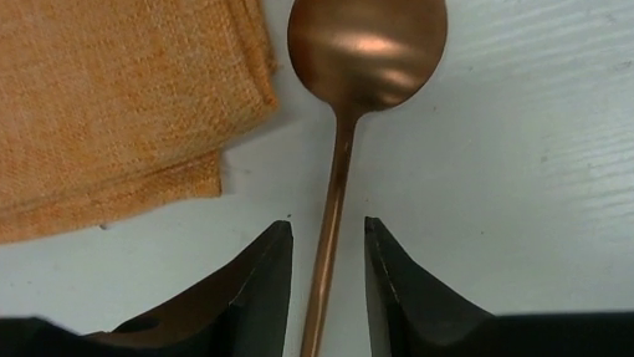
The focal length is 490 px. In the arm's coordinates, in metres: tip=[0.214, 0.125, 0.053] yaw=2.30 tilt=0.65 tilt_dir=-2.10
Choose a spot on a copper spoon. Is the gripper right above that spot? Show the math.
Copper spoon: at (367, 26)
Spot straight below the gripper: (344, 204)
Error right in the image ≈ 0.010 m
Error up in the image ≈ 0.059 m
Image right, in the arm's axes = (cos(yaw), sin(yaw)) = (cos(2.30), sin(2.30)) = (-0.666, 0.746)
Image up, in the arm's axes = (-sin(yaw), cos(yaw)) = (-0.746, -0.666)
Move = error right × image right + error up × image up = 0.010 × (-0.666, 0.746) + 0.059 × (-0.746, -0.666) = (-0.051, -0.032) m
Target = tip + move = (0.214, 0.125) + (-0.051, -0.032) = (0.163, 0.093) m
Distance to move = √((-0.051)² + (-0.032)²) = 0.060 m
Lined up (within 0.02 m)? 0.060 ≥ 0.02, so no
